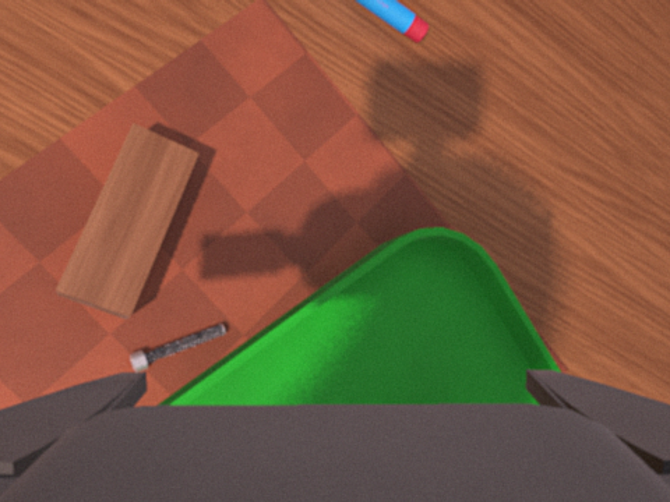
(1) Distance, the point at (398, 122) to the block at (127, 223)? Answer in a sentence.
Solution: I get 17.6 cm.
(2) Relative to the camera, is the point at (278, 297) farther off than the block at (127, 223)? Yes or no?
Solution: Yes.
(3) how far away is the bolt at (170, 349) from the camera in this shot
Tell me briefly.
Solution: Roughly 27.8 cm from the viewpoint.
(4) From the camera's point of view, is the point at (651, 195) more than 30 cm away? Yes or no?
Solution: Yes.
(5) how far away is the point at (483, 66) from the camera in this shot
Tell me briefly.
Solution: 38.8 cm from the camera.
